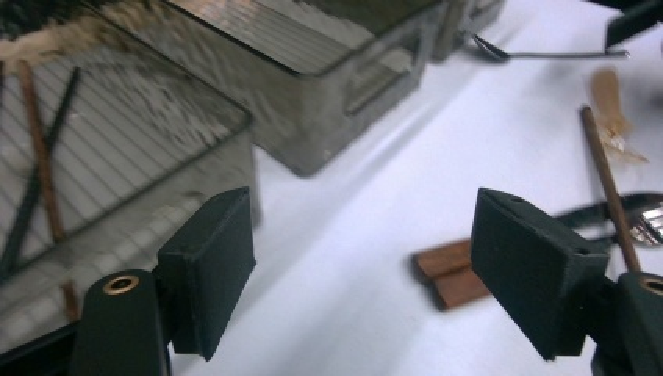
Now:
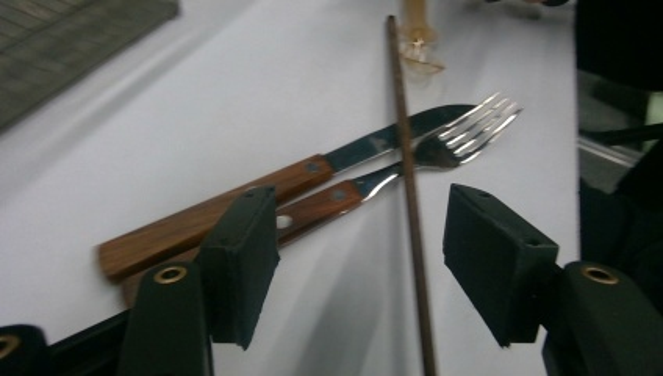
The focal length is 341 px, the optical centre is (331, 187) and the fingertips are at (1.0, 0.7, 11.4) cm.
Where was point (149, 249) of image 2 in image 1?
[450, 264]
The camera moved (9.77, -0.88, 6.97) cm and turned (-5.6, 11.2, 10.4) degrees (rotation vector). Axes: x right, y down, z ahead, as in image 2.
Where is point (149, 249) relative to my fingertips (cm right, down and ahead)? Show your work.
In image 1: (450, 264)
Lens distortion: small
Without the rotation = (450, 264) rotated by (5.6, -11.2, -10.4) degrees = (386, 211)
Parallax in x = 386 - 149 = 237 px
Pixels from centre = 386 - 331 = 55 px
Depth = (focal length · move right - pixels from centre · move ahead) / parallax = (341 · 9.77 - 55 · 6.97) / 237 = (3331.57 - 383.35) / 237 = 2948.22 / 237 = 12.4 cm
Right of the camera = (x - centre x) · depth / focal length = (149 - 331) · 12.4 / 341 = -6.6 cm
Down from the camera = (y - centre y) · depth / focal length = (249 - 187) · 12.4 / 341 = 2.3 cm
Offset = (right, down, depth) - fingertips = (-6.6, 2.3, 12.4) - (1.0, 0.7, 11.4) = (-7.6, 1.6, 1.0) cm
Between the fingers? no
